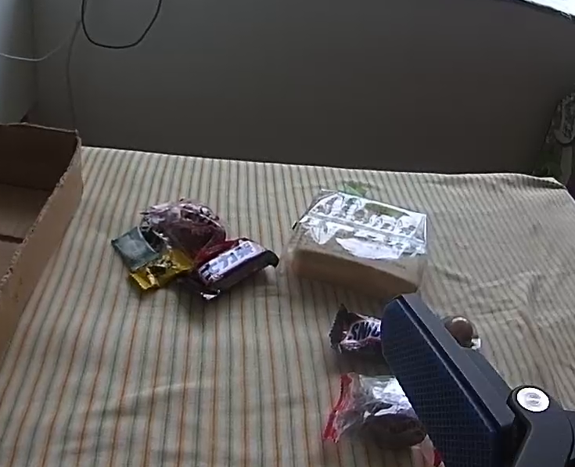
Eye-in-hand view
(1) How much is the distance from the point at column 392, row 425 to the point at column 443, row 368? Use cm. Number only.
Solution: 20.7
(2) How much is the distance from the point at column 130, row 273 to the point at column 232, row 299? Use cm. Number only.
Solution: 8.1
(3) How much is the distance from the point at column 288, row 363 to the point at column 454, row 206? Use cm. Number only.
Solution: 29.0
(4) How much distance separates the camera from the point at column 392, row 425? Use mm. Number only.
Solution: 273
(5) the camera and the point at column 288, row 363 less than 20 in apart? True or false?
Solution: True
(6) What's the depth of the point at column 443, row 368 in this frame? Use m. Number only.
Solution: 0.089
